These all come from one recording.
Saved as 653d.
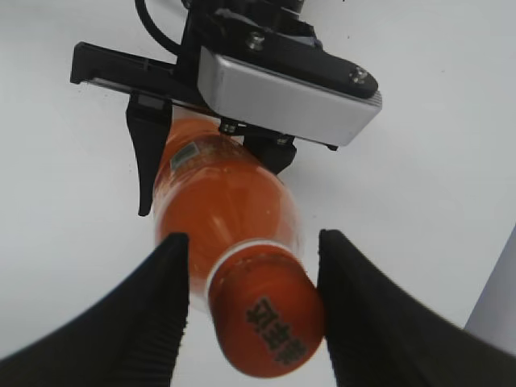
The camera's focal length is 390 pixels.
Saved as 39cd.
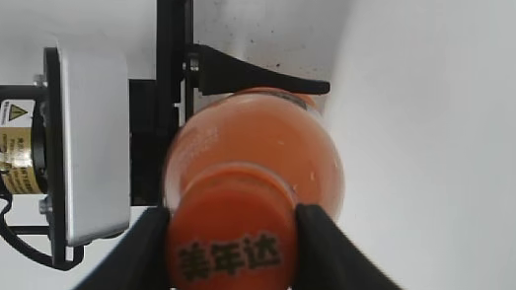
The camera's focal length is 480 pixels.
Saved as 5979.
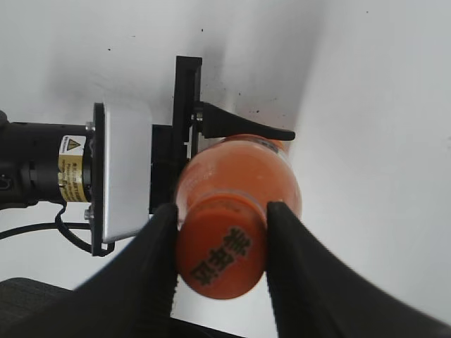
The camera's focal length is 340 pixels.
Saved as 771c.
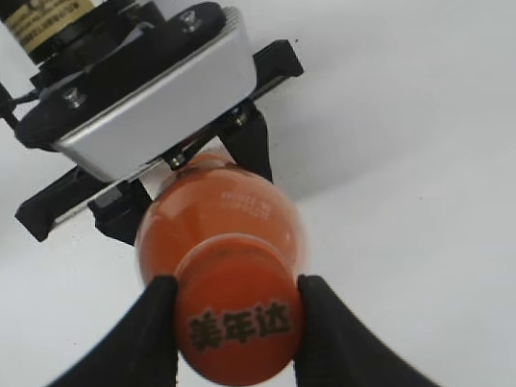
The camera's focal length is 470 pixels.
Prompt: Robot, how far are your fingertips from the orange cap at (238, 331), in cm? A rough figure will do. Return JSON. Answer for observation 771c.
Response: {"result_cm": 2}

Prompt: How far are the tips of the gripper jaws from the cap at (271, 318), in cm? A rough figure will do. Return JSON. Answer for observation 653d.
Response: {"result_cm": 3}

